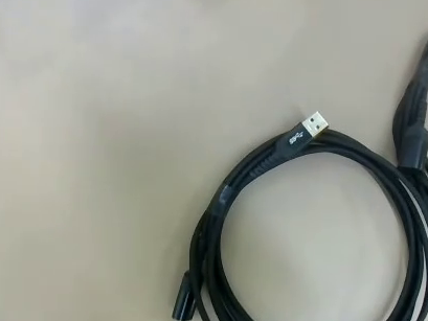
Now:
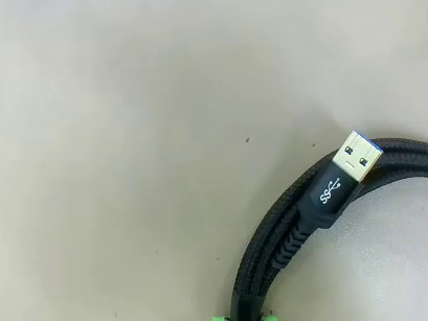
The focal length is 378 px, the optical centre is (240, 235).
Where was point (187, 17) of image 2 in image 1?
[191, 36]
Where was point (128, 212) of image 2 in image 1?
[147, 141]
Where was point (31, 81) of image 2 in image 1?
[94, 64]
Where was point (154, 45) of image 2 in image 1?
[171, 50]
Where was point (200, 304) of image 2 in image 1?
[187, 201]
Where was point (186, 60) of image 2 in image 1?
[189, 58]
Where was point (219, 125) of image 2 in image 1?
[205, 93]
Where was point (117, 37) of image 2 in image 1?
[150, 44]
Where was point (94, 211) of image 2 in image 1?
[125, 141]
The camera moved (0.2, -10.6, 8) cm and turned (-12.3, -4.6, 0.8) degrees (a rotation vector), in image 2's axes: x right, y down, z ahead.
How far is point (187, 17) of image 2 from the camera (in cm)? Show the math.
In image 1: (191, 36)
Lens distortion: too large to triangulate
Estimated depth ≈ 13.1 cm
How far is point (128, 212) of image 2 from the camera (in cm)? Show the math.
In image 1: (147, 141)
Lens distortion: small
Corrected for the turn = (147, 141) rotated by (12.3, 4.6, -0.8) degrees = (171, 52)
Parallax in y = 52 − 212 = -160 px
Pixels from centre = 52 − 235 = -183 px
Depth = (focal length × move down − pixels from centre × move ahead) / parallax = (378 × (-10.6) − (-183) × 8) / (-160) = (-4006.8 − (-1464)) / (-160) = -2542.8 / (-160) = 15.9 cm
